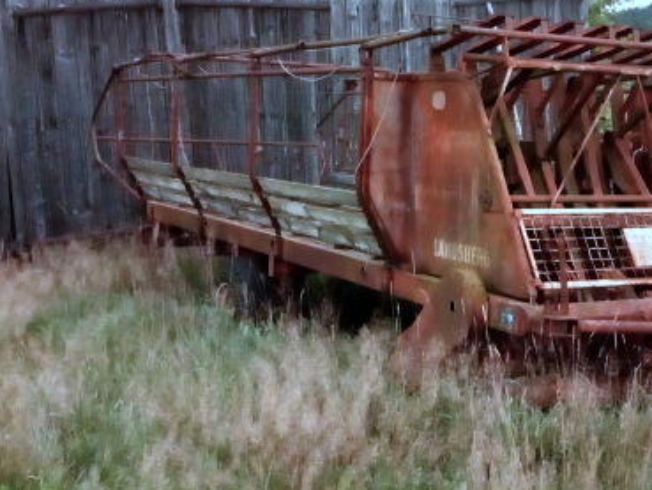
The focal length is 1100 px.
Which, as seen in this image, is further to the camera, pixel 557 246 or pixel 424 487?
pixel 557 246

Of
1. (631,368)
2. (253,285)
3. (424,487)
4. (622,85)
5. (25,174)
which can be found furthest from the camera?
(25,174)

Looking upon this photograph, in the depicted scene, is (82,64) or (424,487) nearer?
(424,487)

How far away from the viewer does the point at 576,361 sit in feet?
17.1

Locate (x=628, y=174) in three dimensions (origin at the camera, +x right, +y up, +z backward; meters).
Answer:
(1.81, 0.42, -6.46)

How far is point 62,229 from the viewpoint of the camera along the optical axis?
35.6 ft

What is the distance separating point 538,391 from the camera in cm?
516

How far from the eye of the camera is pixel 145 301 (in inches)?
324

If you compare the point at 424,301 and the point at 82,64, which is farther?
the point at 82,64

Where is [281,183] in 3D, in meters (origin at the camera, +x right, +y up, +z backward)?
(-0.28, 0.40, -7.17)

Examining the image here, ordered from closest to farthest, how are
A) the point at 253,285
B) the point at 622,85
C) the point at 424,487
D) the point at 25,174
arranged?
the point at 424,487, the point at 622,85, the point at 253,285, the point at 25,174

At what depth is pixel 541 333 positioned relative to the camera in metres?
4.86

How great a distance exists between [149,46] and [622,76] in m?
6.25

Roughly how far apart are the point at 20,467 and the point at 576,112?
11.4ft

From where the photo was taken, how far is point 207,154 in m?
11.1

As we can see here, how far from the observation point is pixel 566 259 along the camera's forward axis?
5405mm

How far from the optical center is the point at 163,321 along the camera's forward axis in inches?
291

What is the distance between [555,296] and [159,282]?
4.91m

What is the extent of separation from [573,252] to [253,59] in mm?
2746

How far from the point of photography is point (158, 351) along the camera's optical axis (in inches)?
255

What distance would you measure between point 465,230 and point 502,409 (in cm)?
99

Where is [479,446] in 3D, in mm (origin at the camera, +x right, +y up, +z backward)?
(654, -856, -4671)

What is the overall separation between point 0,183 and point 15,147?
359 mm
